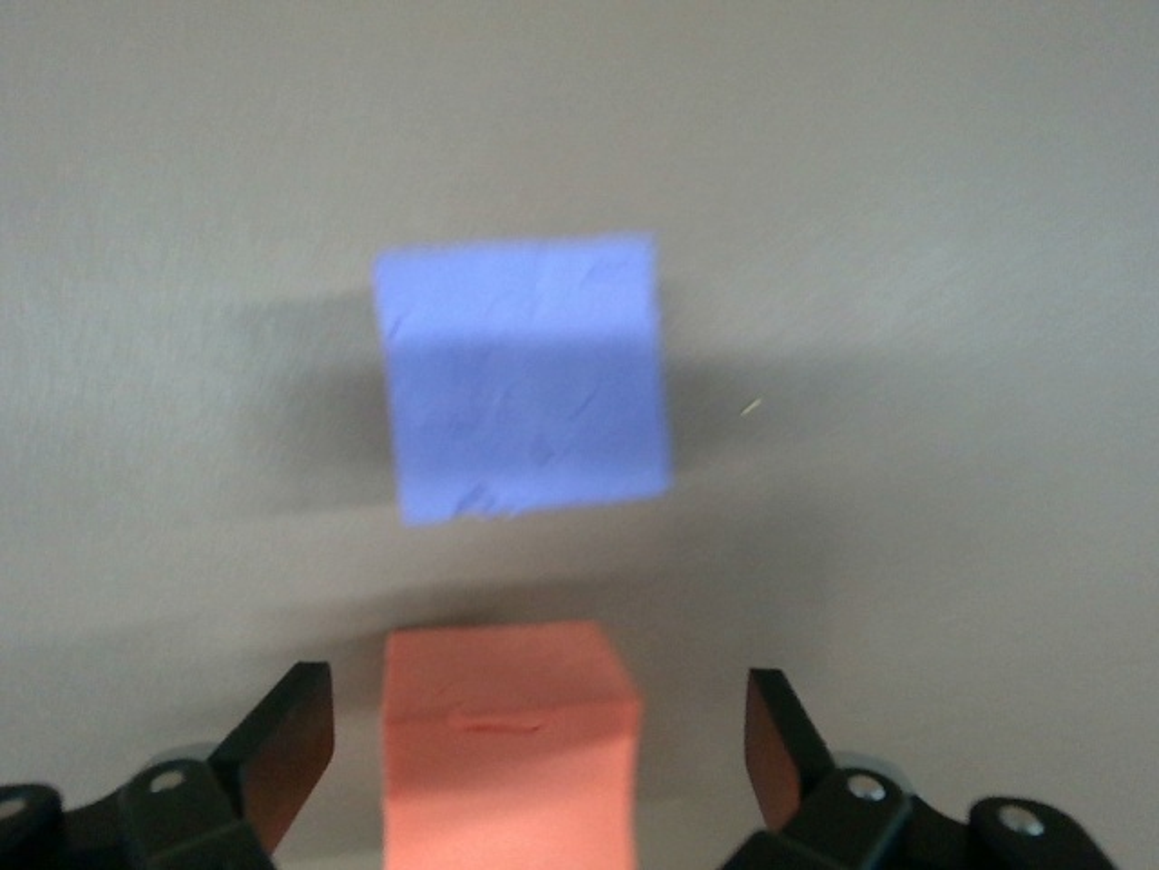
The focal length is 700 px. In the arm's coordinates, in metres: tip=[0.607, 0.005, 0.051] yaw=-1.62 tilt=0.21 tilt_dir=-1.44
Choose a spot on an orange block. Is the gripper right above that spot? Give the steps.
Orange block: at (513, 736)
Spot straight below the gripper: (537, 698)
Gap right in the picture ≈ -0.007 m
Gap up in the picture ≈ -0.006 m
Picture right, in the arm's axes = (cos(yaw), sin(yaw)) = (cos(-1.62), sin(-1.62)) = (-0.049, -0.999)
Picture up, in the arm's axes = (-sin(yaw), cos(yaw)) = (0.999, -0.049)
Move = gap right × picture right + gap up × picture up = -0.007 × (-0.049, -0.999) + (-0.006) × (0.999, -0.049) = (-0.006, 0.007) m
New position = tip + move = (0.607, 0.005) + (-0.006, 0.007) = (0.601, 0.012) m
Distance to move = √((-0.006)² + 0.007²) = 0.009 m
Lined up (within 0.02 m)? 0.009 < 0.02, so yes
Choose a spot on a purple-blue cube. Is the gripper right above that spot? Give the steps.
Purple-blue cube: at (526, 377)
Spot straight below the gripper: (537, 698)
Gap right in the picture ≈ -0.002 m
Gap up in the picture ≈ 0.077 m
Picture right, in the arm's axes = (cos(yaw), sin(yaw)) = (cos(-1.62), sin(-1.62)) = (-0.049, -0.999)
Picture up, in the arm's axes = (-sin(yaw), cos(yaw)) = (0.999, -0.049)
Move = gap right × picture right + gap up × picture up = -0.002 × (-0.049, -0.999) + 0.077 × (0.999, -0.049) = (0.077, -0.002) m
New position = tip + move = (0.607, 0.005) + (0.077, -0.002) = (0.684, 0.003) m
Distance to move = √(0.077² + (-0.002)²) = 0.077 m
Lined up (within 0.02 m)? 0.077 ≥ 0.02, so no
